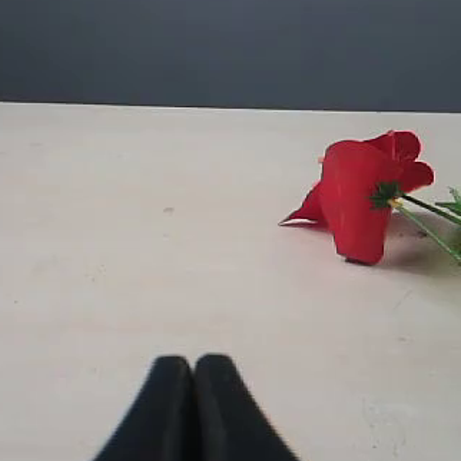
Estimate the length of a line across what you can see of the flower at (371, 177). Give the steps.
Physical span ~ 7.9 cm
Edges: (332, 237), (401, 132)
Span in pixels = sqrt((401 - 332)**2 + (237 - 132)**2) = 126 px
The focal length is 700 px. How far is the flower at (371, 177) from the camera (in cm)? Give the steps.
Depth = focal length * physical span / span in pixels = 700 * 7.9 / 126 = 43.9 cm
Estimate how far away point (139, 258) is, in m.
0.458
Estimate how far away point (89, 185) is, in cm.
54.0
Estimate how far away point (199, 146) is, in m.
0.602
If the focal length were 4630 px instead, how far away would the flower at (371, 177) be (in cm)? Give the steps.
Depth = focal length * physical span / span in pixels = 4630 * 7.9 / 126 = 290.3 cm
